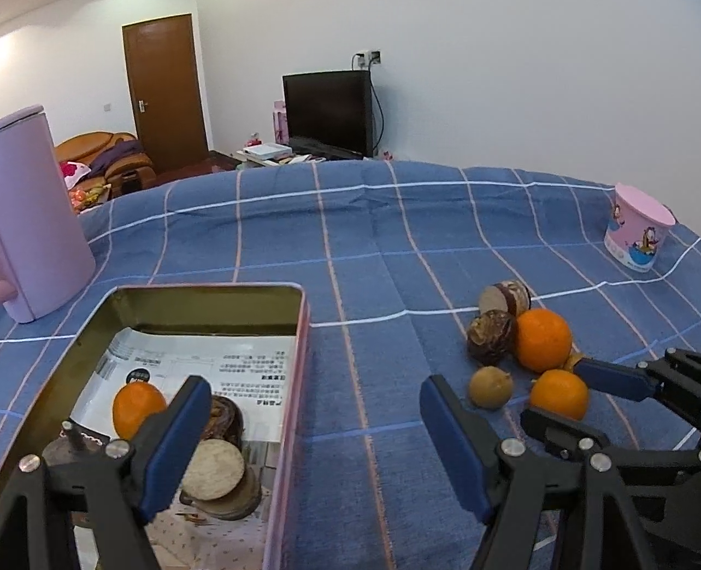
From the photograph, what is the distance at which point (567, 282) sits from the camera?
293 mm

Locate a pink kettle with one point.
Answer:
[23,225]

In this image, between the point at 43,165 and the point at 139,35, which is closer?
the point at 43,165

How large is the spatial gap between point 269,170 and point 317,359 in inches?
9.82

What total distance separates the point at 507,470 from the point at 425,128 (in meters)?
1.538

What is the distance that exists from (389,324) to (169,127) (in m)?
4.291

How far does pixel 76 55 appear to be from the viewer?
82.23 inches

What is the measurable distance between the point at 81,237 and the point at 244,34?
2.936 meters

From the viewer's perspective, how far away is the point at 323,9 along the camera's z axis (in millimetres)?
1467

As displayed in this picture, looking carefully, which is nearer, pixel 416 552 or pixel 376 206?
pixel 416 552

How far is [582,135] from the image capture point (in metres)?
0.827

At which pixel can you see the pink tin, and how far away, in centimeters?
[303,335], 17.7 centimeters

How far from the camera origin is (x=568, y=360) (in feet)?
0.622

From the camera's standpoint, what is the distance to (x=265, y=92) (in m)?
2.338

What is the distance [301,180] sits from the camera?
1.187 feet

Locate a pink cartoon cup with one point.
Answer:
(641, 231)

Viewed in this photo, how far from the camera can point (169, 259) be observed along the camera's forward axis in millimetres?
317

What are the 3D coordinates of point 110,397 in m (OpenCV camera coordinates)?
(-0.158, 0.076, 0.171)

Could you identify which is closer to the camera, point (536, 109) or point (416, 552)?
point (416, 552)

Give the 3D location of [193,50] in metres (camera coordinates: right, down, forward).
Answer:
(-1.837, -2.947, 3.045)
